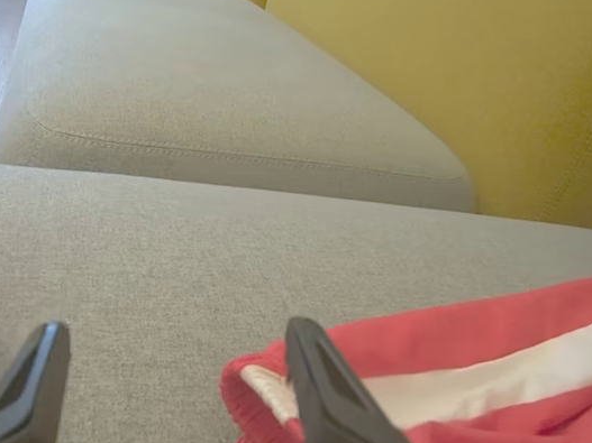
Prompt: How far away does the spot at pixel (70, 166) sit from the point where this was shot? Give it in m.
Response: I'd say 0.513 metres.

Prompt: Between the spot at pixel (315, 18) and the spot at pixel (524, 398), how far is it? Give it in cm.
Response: Estimated: 118.4 centimetres.

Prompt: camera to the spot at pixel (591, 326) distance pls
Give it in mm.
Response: Estimated at 284 millimetres.

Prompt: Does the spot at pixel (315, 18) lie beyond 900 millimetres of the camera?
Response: Yes.

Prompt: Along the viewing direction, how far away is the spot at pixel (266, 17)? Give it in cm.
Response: Roughly 125.0 centimetres from the viewpoint.

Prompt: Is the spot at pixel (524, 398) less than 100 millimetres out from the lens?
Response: No.

